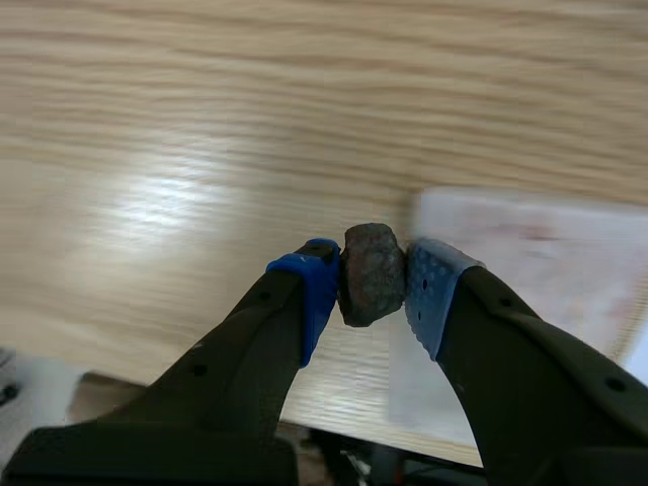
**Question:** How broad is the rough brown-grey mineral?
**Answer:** 2.1 cm

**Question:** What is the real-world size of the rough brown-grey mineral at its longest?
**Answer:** 3.3 cm

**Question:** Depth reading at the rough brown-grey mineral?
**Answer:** 12.6 cm

